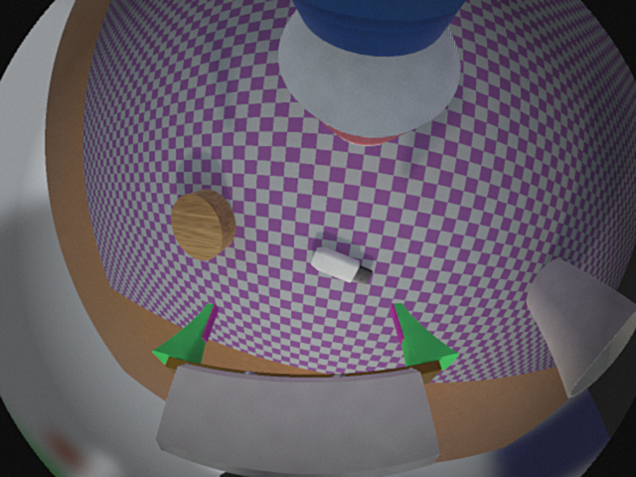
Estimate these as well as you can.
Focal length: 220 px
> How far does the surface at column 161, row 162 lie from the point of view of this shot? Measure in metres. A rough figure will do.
0.17 metres.
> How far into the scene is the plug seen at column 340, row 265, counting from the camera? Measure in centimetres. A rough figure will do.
16 centimetres.
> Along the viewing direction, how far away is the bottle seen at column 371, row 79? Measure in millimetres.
37 millimetres.
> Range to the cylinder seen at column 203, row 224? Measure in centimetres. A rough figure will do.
15 centimetres.
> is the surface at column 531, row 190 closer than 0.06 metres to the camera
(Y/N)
N.
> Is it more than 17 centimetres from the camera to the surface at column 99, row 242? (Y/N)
Y.
